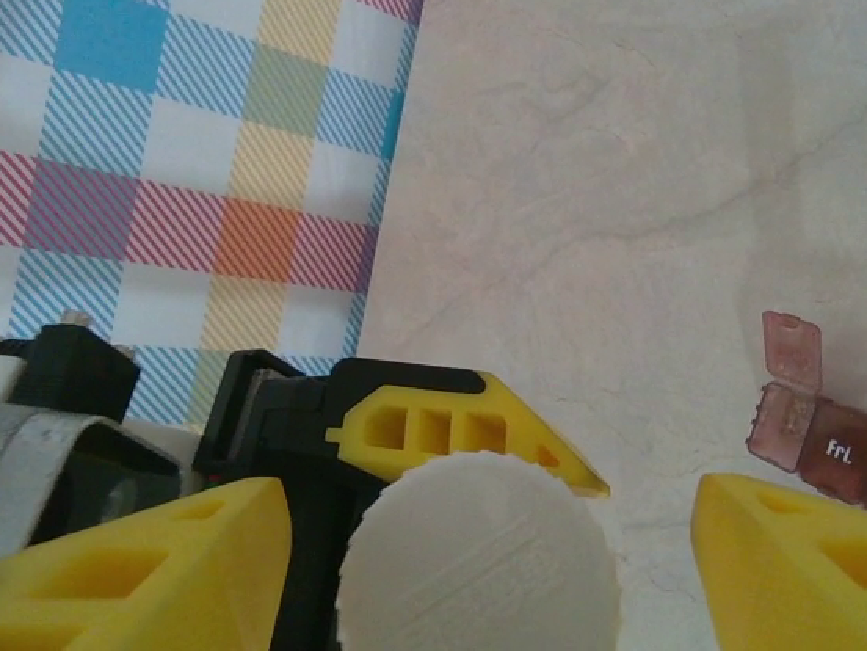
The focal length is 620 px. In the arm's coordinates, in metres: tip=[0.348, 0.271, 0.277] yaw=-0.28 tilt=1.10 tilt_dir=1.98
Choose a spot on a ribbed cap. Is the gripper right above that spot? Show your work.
Ribbed cap: pixel (482, 557)
Spot straight below the gripper: (487, 509)
Offset right in the image ≈ 0.002 m
Offset up in the image ≈ -0.007 m
Image right, in the arm's axes = (cos(yaw), sin(yaw)) = (cos(-0.28), sin(-0.28)) = (0.961, -0.276)
Image up, in the arm's axes = (-sin(yaw), cos(yaw)) = (0.276, 0.961)
Move = offset right * image right + offset up * image up = 0.002 * (0.961, -0.276) + (-0.007) * (0.276, 0.961) = (0.000, -0.007) m
Target = tip + move = (0.348, 0.271) + (0.000, -0.007) = (0.348, 0.264) m
Length of the move = sqrt(0.000^2 + (-0.007)^2) = 0.007 m
Lined up (within 0.02 m)? 0.007 < 0.02, so yes
